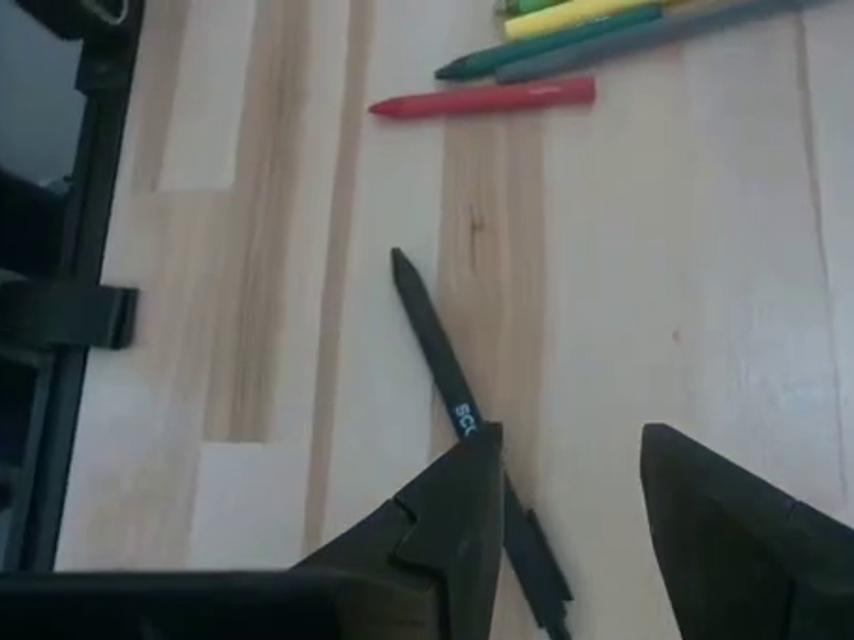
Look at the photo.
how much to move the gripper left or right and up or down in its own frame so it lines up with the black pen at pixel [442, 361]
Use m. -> Move 0.036 metres to the left and 0.025 metres down.
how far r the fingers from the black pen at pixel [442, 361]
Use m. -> Something like 0.109 metres.
